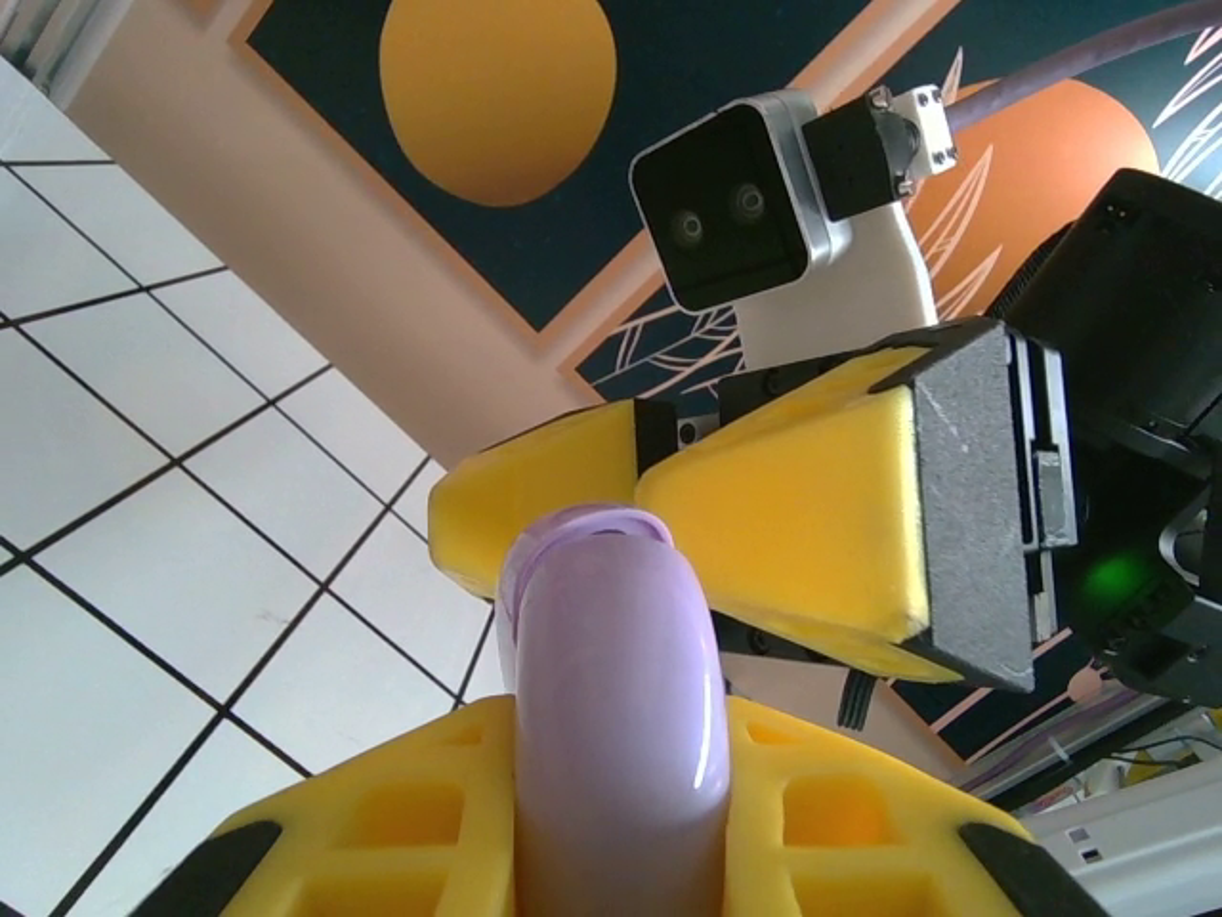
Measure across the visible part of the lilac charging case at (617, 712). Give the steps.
Real size ≈ 1.9 cm
Endpoints: (516, 722), (726, 703)
Apparent size = √((726 − 516)² + (722 − 703)²) = 211 px
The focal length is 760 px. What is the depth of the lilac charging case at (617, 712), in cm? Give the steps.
Distance from the camera = focal length × real size / apparent size = 760 × 1.9 / 211 = 6.8 cm
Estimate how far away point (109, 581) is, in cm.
32.1
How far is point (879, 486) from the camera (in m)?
0.098
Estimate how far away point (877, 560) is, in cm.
9.7
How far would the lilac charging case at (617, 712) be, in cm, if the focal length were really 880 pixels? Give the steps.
Distance from the camera = focal length × real size / apparent size = 880 × 1.9 / 211 = 7.9 cm
